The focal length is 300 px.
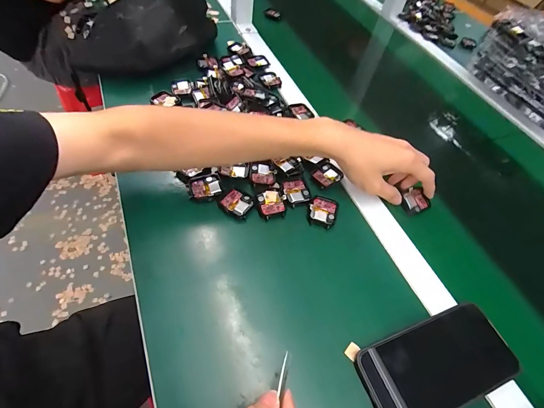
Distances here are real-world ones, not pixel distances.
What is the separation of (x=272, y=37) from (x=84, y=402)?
0.853 m

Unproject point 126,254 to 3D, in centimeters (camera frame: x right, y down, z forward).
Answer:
(-54.1, 18.8, 110.2)

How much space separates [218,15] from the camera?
707 millimetres

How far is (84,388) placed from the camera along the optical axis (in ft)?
1.349

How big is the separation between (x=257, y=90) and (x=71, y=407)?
0.538 meters

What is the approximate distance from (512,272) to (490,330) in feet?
1.979

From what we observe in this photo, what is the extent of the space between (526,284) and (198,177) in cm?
86.5

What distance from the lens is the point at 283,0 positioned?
4.589ft

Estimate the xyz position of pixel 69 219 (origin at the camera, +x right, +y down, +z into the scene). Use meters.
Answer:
(-0.794, 0.059, 1.161)

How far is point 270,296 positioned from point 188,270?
0.332 feet

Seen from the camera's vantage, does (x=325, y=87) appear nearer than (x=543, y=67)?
No

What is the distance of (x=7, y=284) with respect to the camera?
101.1 centimetres

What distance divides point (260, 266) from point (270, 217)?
6.5cm

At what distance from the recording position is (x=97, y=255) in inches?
42.94

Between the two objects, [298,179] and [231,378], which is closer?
[231,378]

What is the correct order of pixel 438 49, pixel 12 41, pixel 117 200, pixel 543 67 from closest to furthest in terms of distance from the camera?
pixel 543 67 < pixel 438 49 < pixel 12 41 < pixel 117 200

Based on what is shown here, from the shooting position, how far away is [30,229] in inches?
43.48

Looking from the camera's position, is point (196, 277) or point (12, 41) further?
point (12, 41)

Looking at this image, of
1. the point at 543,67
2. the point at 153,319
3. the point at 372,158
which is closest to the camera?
the point at 153,319

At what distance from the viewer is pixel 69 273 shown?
1.042 m

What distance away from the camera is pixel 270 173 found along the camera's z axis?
42.7 cm

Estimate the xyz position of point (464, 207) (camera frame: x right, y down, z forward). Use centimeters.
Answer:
(52.8, 1.0, 81.3)

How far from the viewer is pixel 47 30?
2.742 ft
